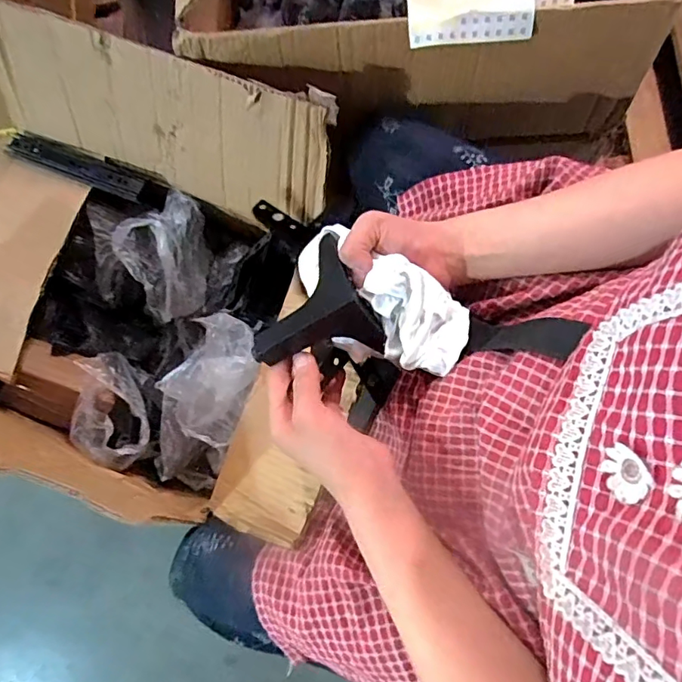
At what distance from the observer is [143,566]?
3.479 feet

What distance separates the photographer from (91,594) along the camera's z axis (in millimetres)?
1037

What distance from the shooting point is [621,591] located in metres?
0.218

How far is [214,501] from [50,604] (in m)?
0.722

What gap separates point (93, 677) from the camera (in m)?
1.010

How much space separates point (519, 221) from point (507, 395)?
152mm

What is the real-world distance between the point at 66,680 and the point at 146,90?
108.0 centimetres

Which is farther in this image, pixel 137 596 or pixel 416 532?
pixel 137 596

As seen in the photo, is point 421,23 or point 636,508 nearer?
point 636,508

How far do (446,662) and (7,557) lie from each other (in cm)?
110.1

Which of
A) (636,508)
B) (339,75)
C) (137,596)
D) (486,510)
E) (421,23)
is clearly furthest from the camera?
(137,596)

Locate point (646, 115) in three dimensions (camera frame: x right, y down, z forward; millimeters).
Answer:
(606, -448, 1020)

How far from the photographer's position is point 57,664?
40.08 inches

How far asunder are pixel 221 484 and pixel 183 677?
692 mm

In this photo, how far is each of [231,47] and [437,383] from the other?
1.416 ft

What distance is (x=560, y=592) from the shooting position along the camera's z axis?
24.6 centimetres

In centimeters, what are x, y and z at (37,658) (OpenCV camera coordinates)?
(-60.4, 63.2, 102.9)

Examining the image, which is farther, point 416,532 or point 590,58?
point 590,58

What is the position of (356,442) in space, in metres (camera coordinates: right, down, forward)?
(0.012, 0.077, 0.393)

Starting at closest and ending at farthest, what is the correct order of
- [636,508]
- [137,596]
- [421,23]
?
[636,508], [421,23], [137,596]

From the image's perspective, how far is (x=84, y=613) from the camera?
1.032 metres

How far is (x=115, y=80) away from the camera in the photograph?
63.4 centimetres

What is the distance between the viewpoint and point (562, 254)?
0.414 m
